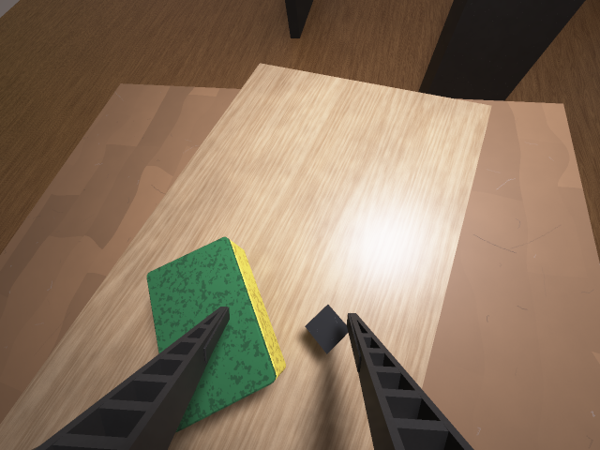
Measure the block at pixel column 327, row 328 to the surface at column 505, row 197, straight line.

roughly 0.202 m

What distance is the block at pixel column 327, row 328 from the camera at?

roughly 0.163 m

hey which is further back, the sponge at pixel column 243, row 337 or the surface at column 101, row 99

the surface at column 101, row 99

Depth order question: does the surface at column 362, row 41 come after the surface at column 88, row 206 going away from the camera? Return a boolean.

true

